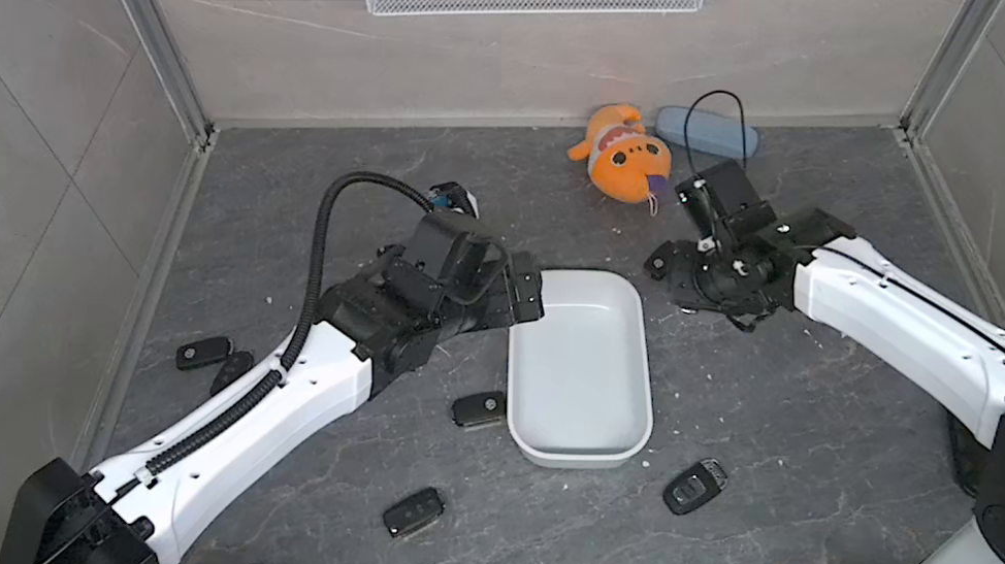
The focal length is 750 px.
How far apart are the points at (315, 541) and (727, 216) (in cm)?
56.9
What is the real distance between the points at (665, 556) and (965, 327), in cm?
45.6
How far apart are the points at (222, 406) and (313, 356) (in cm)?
6.9
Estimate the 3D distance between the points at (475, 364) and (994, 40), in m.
0.881
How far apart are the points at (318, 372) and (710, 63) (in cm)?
86.0
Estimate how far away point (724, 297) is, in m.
0.740
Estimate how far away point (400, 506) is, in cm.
83.7
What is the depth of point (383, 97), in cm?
123.8
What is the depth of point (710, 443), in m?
0.897
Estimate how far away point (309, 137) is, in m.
1.225
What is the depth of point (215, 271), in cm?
105.7
